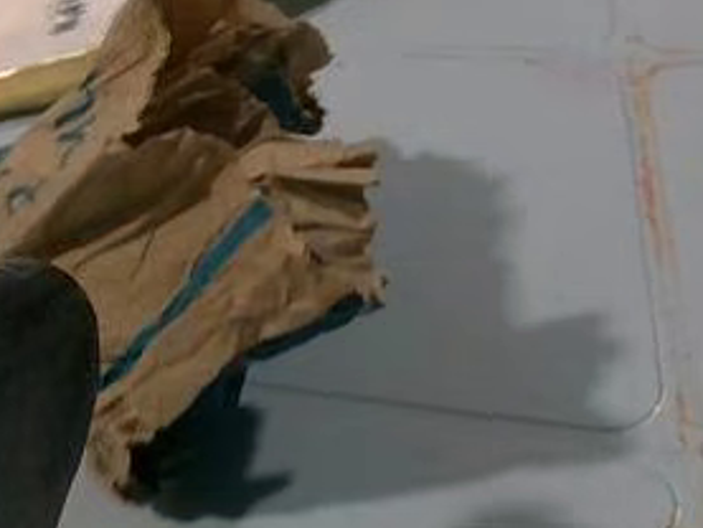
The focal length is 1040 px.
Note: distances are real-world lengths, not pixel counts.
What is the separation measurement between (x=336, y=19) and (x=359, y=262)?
15.8 centimetres

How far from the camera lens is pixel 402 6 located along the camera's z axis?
27.4 centimetres

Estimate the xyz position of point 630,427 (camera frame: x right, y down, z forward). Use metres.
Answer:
(0.045, 0.027, 0.166)

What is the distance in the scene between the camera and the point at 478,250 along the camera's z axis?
0.663 ft

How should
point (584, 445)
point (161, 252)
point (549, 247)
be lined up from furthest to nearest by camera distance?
point (549, 247)
point (584, 445)
point (161, 252)

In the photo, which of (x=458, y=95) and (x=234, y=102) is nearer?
(x=234, y=102)

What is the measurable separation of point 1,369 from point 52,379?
0.48 inches

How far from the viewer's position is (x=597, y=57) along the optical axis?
24.0cm

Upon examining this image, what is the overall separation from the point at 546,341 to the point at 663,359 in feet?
0.07

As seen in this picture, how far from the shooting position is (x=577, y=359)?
178 millimetres

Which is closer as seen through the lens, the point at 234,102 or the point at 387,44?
the point at 234,102

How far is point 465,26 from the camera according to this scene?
26.1 centimetres

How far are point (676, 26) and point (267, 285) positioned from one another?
0.501ft

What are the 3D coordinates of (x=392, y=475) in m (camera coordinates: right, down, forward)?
(0.007, 0.035, 0.169)

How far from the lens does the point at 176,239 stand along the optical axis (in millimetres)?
141

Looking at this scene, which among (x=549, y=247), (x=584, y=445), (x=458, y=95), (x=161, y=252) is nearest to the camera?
(x=161, y=252)

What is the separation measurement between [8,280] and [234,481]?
0.09 metres

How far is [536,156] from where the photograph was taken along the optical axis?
21.9 cm

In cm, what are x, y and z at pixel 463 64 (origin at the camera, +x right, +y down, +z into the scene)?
(2.7, -4.8, 24.9)

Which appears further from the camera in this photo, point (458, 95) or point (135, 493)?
point (458, 95)

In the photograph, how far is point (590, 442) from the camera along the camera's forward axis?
0.17m

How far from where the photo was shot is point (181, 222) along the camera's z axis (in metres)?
0.14
